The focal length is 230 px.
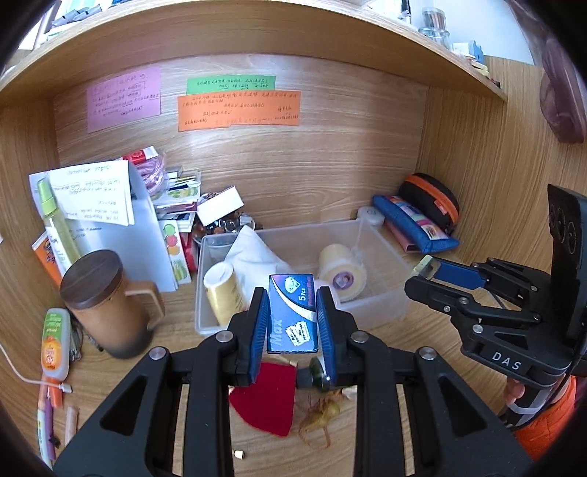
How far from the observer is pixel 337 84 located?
339 mm

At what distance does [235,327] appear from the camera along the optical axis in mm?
85

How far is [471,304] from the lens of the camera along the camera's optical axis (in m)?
0.106

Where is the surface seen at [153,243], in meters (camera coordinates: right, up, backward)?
(-0.191, -0.008, -0.265)

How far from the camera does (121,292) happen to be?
17.8 centimetres

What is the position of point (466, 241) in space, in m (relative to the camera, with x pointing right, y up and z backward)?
(0.372, -0.007, -0.382)

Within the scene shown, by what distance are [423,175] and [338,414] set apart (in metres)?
0.474

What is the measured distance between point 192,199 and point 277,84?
23.4 cm

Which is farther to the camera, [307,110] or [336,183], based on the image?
[336,183]

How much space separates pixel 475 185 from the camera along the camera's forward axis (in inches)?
13.27

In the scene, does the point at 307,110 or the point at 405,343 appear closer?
the point at 405,343

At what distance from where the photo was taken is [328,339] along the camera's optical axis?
7.9 cm

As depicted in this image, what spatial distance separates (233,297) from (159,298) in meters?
0.091

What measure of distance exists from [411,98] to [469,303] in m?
0.479

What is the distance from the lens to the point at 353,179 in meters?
0.466

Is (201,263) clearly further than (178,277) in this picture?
No

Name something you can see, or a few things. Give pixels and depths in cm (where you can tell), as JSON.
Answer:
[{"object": "small blue box", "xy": [292, 313], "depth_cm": 11.4}, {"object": "glue tube", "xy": [54, 345]}, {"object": "clear plastic bin", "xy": [389, 311]}, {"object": "red pouch", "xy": [268, 400], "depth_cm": 17.5}, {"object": "brown lidded mug", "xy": [106, 304], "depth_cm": 15.8}]

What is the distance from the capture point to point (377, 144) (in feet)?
1.429
